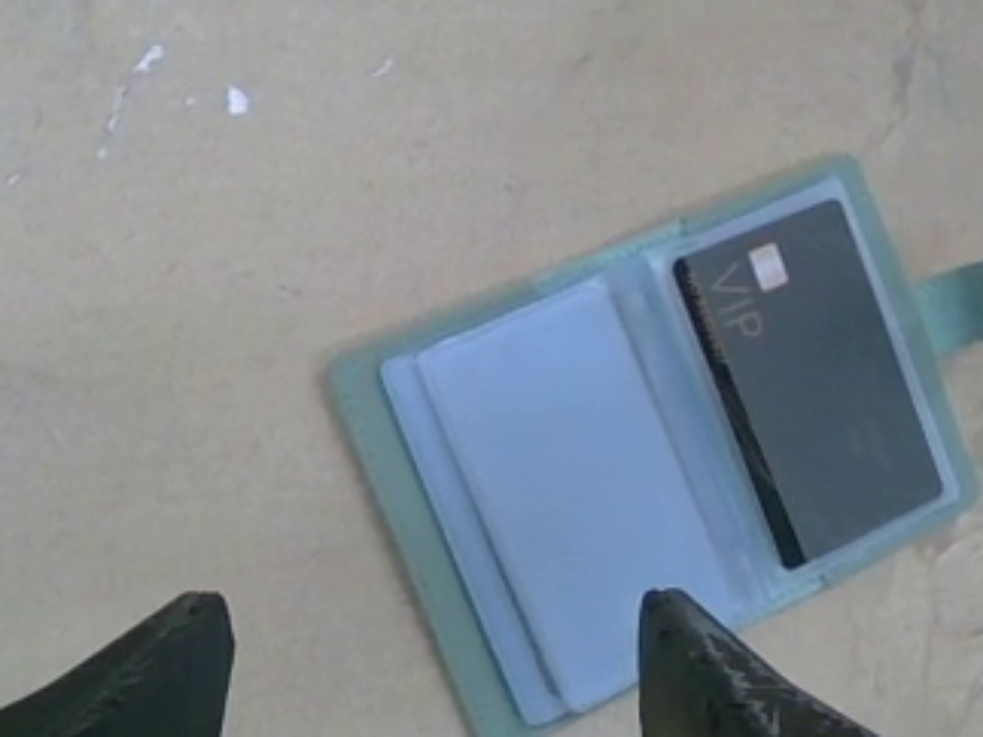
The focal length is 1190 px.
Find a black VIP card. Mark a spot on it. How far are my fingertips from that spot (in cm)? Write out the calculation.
Where the fingertips would meet: at (430, 618), depth ≈ 14.8 cm
Black VIP card: at (789, 318), depth ≈ 30.8 cm
Ahead = object depth - fingertip depth = 30.8 - 14.8 = 16.0 cm
Right of the fingertips ≈ 8.4 cm
Down from the fingertips ≈ -5.1 cm
Total distance = √(ahead² + right² + down²) = √(16.0² + 8.4² + (-5.1)²) = 18.8 cm
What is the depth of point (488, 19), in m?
0.300
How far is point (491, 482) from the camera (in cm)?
28.3
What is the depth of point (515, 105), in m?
0.301
